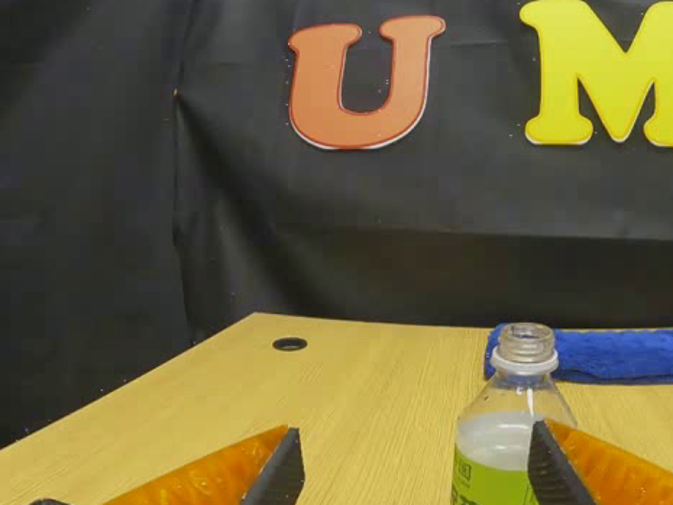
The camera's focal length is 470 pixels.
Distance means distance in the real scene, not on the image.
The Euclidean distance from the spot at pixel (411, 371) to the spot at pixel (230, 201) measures 20.2 inches.
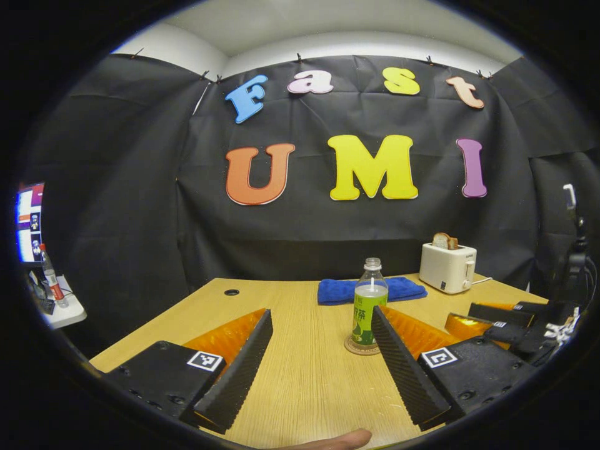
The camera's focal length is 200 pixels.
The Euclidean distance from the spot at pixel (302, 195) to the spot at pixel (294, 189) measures 1.6 inches.
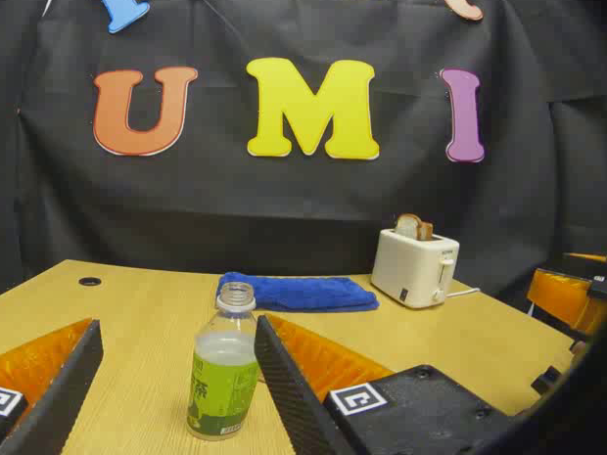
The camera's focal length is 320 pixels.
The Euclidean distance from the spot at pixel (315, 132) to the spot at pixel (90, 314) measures 26.4 inches.
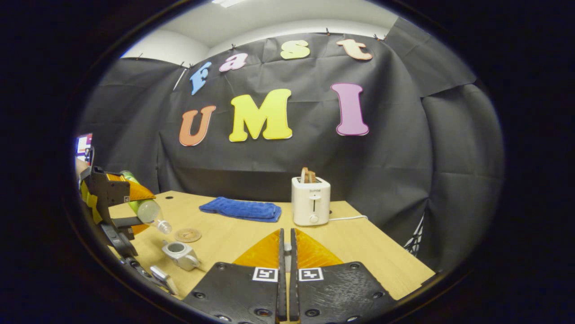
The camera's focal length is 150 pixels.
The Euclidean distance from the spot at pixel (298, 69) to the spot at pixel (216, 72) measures 25.6 inches.
